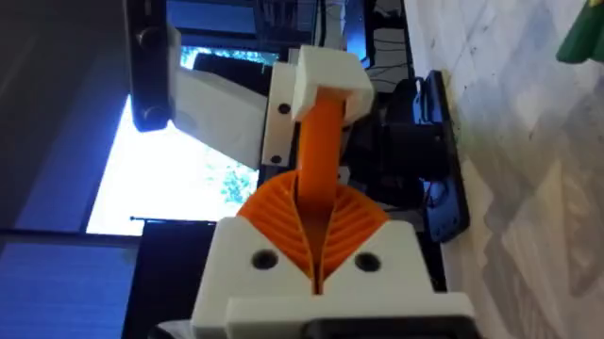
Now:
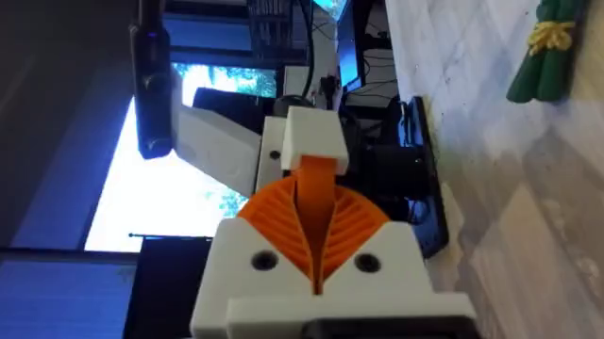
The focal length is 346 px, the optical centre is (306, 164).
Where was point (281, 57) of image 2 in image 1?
[285, 40]
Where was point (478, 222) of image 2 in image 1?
[507, 203]
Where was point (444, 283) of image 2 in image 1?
[464, 270]
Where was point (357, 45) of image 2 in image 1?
[366, 24]
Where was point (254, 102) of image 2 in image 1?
[260, 70]
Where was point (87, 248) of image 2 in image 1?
[88, 231]
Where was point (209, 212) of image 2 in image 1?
[211, 197]
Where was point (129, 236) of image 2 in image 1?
[131, 220]
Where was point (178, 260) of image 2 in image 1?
[180, 244]
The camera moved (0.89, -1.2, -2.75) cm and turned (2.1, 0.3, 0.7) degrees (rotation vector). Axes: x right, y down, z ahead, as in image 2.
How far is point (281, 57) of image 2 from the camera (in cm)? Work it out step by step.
In image 1: (285, 40)
Lens distortion: small
With the camera's turn undone = (285, 40) rotated by (-2.1, -0.3, -0.7) degrees = (282, 54)
Parallax in y = 54 - 57 = -3 px, too small to triangulate
Depth ≈ 229.1 cm
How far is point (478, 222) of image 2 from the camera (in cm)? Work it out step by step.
In image 1: (507, 203)
Lens distortion: small
With the camera's turn undone = (507, 203) rotated by (-2.1, -0.3, -0.7) degrees = (506, 213)
Parallax in x = 506 - 478 = 28 px
Pixels from centre = 506 - 306 = 200 px
Depth = (focal length * move right - pixels from centre * move ahead) / parallax = (346 * 0.89 - 200 * (-2.75)) / 28 = (307.94 - (-550)) / 28 = 857.94 / 28 = 30.6 cm
